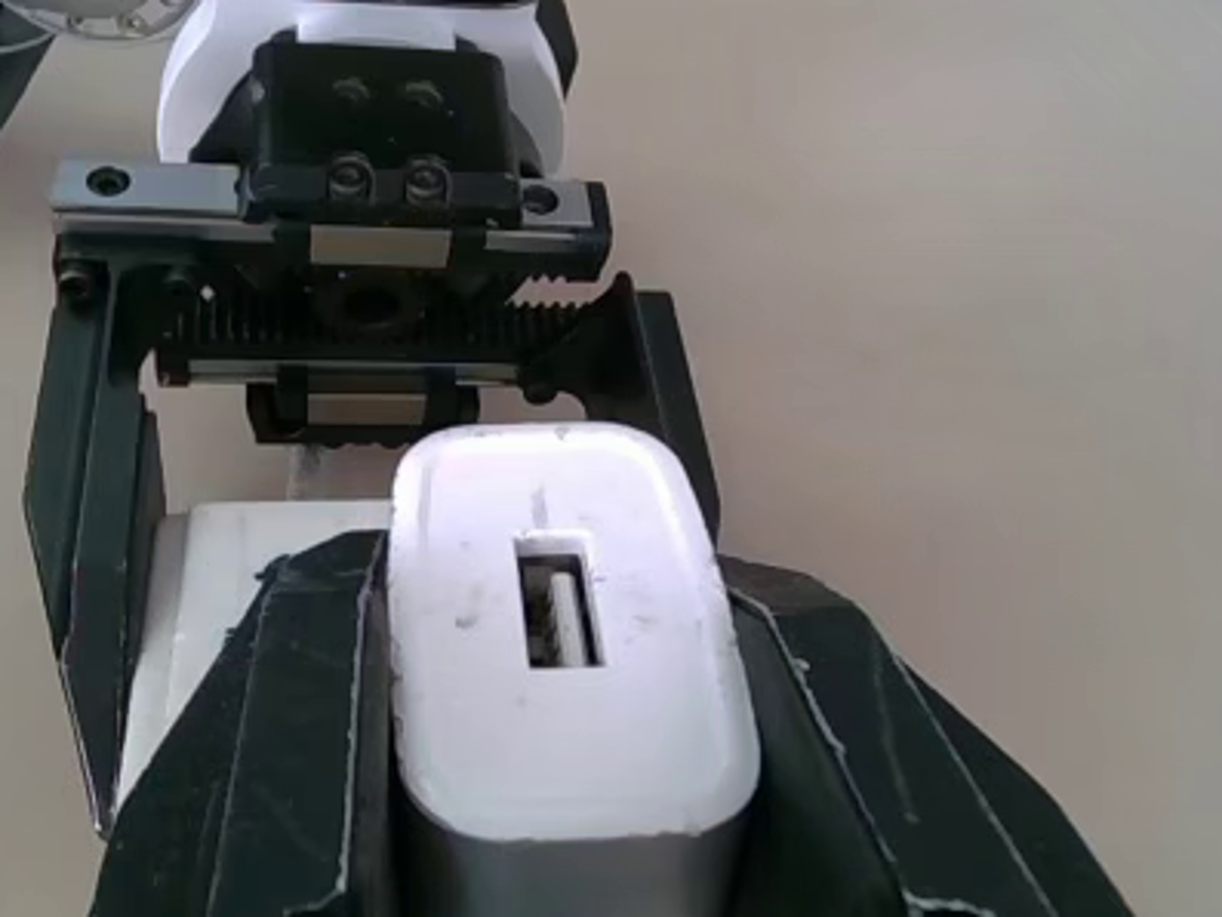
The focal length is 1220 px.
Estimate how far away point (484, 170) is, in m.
0.162
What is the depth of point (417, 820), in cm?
7.1
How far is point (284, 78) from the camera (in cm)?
16.3
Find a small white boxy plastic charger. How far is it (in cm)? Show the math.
Pixel: (574, 730)
Edges: (407, 792), (755, 780)
Span in pixels = √((755 − 407)² + (792 − 780)²) = 348 px
Actual span ≈ 2.1 cm
Distance = focal length × actual span / span in pixels = 1220 × 2.1 / 348 = 7.4 cm
